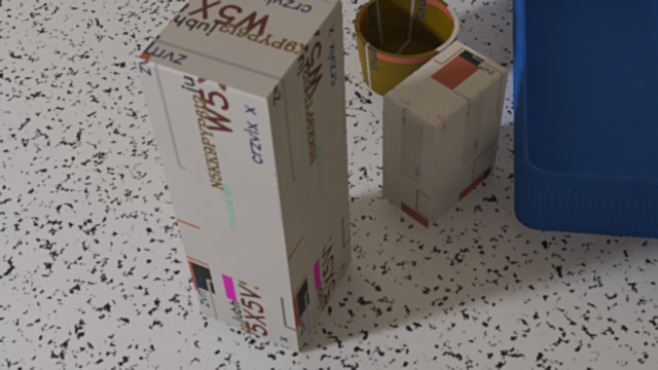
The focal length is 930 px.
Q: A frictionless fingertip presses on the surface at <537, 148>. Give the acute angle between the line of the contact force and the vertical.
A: approx. 0°
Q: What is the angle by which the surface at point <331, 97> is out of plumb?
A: approx. 0°
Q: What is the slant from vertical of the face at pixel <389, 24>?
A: approx. 6°
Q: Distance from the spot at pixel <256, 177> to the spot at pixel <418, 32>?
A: approx. 21 cm
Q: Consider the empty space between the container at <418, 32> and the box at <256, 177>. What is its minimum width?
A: approx. 9 cm
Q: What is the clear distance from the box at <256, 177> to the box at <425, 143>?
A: approx. 4 cm
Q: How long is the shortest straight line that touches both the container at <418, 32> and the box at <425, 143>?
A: approx. 3 cm
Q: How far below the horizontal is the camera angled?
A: approx. 49°
